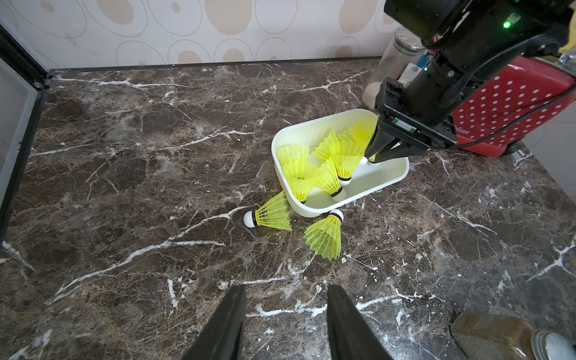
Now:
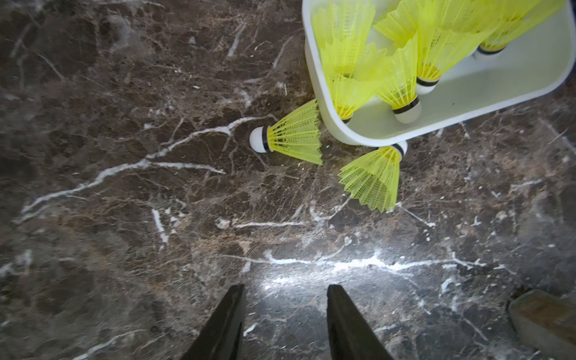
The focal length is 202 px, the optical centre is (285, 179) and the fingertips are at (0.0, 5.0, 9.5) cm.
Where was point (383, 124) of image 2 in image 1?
[326, 203]
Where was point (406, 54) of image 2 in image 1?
[327, 166]
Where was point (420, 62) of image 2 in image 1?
[337, 169]
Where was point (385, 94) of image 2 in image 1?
[322, 185]
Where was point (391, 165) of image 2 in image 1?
[335, 226]
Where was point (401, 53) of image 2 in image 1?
[324, 166]
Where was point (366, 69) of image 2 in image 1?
[309, 174]
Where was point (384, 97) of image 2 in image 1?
[323, 188]
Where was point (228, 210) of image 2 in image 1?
[227, 273]
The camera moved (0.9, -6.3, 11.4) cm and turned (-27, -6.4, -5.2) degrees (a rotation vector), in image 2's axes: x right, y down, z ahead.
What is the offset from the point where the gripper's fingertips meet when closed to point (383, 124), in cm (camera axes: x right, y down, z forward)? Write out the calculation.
Same point in image 1: (326, 203)
Lens distortion: small
Corrected for the turn = (326, 203) rotated by (27, 6.4, 5.2) degrees = (356, 109)
Shift in x = 356 - 383 = -27 px
Pixels from centre = 356 - 285 = 71 px
Depth = (focal length · move right - pixels from centre · move ahead) / shift = (202 · 0.9 - 71 · 11.4) / (-27) = (181.8 - 809.4) / (-27) = -627.6 / (-27) = 23.2 cm
Right of the camera ≈ 11.4 cm
Down from the camera ≈ -5.9 cm
From the fingertips = (right, down, depth) - fingertips = (11.4, -5.9, 23.2) - (0.0, 5.0, 9.5) = (11.4, -10.9, 13.7) cm
Is that point where the fingertips would close? no
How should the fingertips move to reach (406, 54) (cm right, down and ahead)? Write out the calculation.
Same point in image 1: (327, 166)
Lens distortion: small
Corrected for the turn = (327, 166) rotated by (27, 6.4, 5.2) degrees = (366, 63)
Shift in x = 366 - 406 = -40 px
Pixels from centre = 366 - 285 = 81 px
Depth = (focal length · move right - pixels from centre · move ahead) / shift = (202 · 0.9 - 81 · 11.4) / (-40) = (181.8 - 923.4) / (-40) = -741.6 / (-40) = 18.5 cm
Right of the camera ≈ 11.2 cm
Down from the camera ≈ -10.8 cm
From the fingertips = (right, down, depth) - fingertips = (11.2, -10.8, 18.5) - (0.0, 5.0, 9.5) = (11.2, -15.8, 9.0) cm
Is that point where the fingertips would close? no
